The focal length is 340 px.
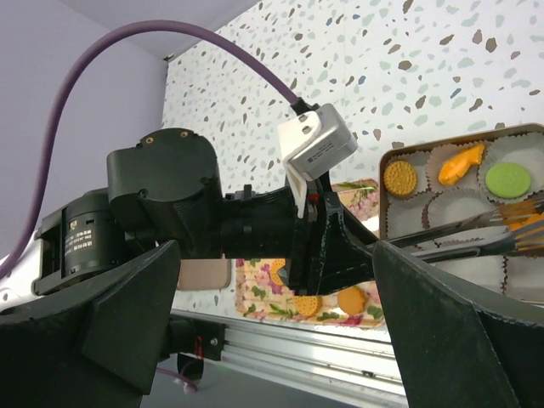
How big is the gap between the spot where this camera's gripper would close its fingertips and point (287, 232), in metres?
0.116

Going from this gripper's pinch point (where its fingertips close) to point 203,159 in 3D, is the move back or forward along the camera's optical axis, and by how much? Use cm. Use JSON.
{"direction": "forward", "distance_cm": 5.7}

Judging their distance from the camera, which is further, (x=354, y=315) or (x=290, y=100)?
(x=354, y=315)

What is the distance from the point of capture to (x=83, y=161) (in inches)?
33.25

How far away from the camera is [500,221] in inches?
14.44

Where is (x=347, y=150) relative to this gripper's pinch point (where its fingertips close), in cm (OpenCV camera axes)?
(4.6, -5.6, 6.7)

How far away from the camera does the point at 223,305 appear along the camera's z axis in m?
0.668

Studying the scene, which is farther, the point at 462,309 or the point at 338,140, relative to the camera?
the point at 338,140

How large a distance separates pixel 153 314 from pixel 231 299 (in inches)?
21.99

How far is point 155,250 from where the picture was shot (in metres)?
0.131

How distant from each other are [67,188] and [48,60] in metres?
0.314

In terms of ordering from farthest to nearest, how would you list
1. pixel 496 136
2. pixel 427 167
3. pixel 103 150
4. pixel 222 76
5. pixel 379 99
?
pixel 103 150 → pixel 222 76 → pixel 379 99 → pixel 427 167 → pixel 496 136

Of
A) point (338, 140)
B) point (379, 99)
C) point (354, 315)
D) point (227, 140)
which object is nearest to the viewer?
point (338, 140)

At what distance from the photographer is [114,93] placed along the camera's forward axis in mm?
926

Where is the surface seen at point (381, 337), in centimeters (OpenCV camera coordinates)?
(14.1, 17.7, 45.7)

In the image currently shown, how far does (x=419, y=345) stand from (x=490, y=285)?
0.344 metres

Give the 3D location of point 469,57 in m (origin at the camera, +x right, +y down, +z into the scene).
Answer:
(0.257, -0.205, 0.445)

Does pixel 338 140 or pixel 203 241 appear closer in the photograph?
pixel 338 140

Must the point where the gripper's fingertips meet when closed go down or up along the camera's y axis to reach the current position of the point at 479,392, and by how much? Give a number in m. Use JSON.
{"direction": "down", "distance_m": 0.022}

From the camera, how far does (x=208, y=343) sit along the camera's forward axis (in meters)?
0.658

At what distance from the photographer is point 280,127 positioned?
235 millimetres

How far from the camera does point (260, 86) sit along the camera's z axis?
0.713 m

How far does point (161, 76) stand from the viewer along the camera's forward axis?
1.052 meters

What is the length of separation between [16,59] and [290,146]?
0.864m

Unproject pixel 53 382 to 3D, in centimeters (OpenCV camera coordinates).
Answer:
(-4.6, 3.6, 6.8)

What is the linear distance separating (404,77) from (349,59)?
0.115 metres

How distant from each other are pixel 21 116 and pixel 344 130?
84.5cm
